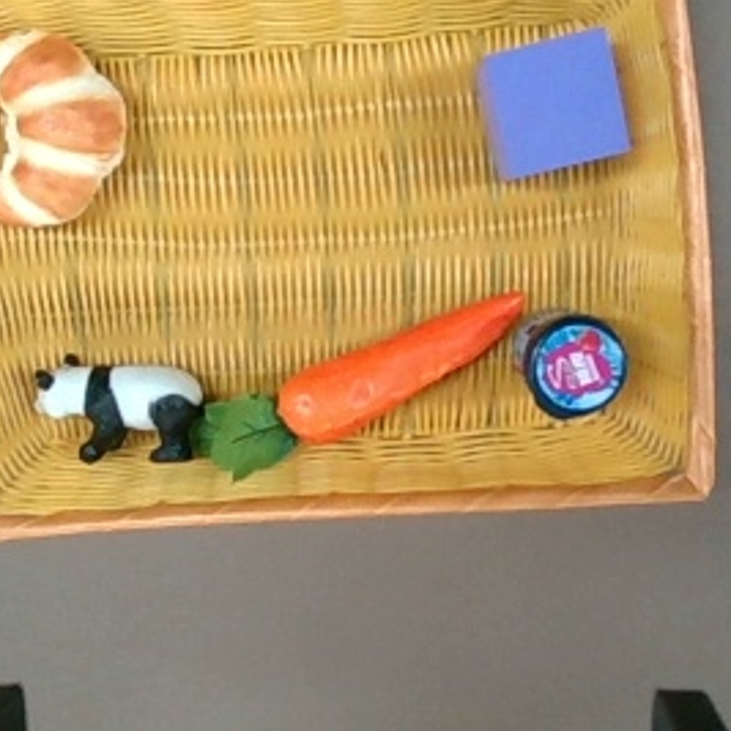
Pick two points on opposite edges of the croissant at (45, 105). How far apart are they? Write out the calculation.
Actual size ≈ 9.4 cm
Edge pixels: (42, 33), (51, 222)
Apparent size = √((51 − 42)² + (222 − 33)²) = 189 px
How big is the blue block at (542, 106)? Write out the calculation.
Actual size ≈ 6.5 cm
Edge pixels: (484, 120), (618, 89)
Apparent size = √((618 − 484)² + (120 − 89)²) = 138 px
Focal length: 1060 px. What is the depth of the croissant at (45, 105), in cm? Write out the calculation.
Depth = focal length × actual size ÷ apparent size = 1060 × 9.4 ÷ 189 = 52.7 cm
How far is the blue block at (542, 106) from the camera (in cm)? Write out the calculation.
Depth = focal length × actual size ÷ apparent size = 1060 × 6.5 ÷ 138 = 49.9 cm
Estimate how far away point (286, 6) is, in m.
0.535
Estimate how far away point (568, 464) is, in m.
0.558
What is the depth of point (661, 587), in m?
0.603
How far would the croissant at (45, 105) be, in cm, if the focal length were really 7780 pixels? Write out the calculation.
Depth = focal length × actual size ÷ apparent size = 7780 × 9.4 ÷ 189 = 386.9 cm
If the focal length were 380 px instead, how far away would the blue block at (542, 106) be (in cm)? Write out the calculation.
Depth = focal length × actual size ÷ apparent size = 380 × 6.5 ÷ 138 = 17.9 cm
